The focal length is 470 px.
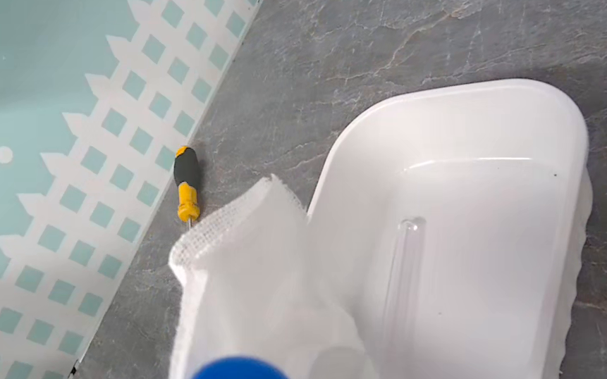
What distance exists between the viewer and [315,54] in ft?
1.866

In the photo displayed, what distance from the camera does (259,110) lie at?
0.592m

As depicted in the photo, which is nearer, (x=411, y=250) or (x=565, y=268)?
(x=565, y=268)

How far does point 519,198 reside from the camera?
1.104ft

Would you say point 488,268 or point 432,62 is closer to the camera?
point 488,268

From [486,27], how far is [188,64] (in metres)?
0.461

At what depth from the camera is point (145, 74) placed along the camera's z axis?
0.693m

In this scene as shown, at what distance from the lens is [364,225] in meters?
0.380

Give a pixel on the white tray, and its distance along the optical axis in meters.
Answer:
(572, 141), 0.265 meters

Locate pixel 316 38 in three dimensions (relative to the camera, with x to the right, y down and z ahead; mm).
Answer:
(10, -168, 584)

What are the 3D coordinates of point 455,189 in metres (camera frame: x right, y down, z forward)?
(0.106, 0.001, 0.366)

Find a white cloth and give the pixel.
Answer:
(245, 265)

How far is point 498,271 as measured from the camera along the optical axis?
0.323 meters

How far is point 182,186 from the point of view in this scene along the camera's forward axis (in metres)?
0.574

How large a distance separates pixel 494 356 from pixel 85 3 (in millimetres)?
620

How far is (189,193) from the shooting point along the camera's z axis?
567 mm

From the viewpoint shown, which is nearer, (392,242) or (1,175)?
(392,242)

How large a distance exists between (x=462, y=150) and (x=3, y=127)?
54.4cm

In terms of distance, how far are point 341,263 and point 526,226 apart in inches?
4.82
